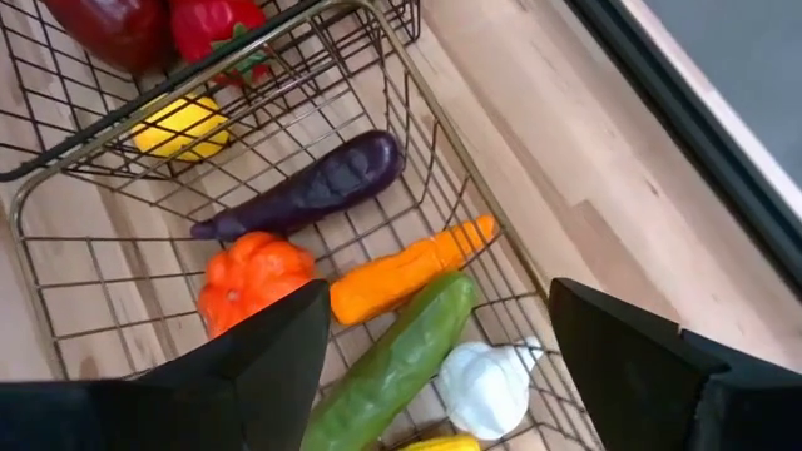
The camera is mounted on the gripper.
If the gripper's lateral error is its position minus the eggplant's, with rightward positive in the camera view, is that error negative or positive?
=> Positive
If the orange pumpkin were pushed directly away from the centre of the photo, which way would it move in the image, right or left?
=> Left
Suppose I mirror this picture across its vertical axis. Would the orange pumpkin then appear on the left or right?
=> Right
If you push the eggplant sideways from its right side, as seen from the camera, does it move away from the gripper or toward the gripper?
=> Away from the gripper
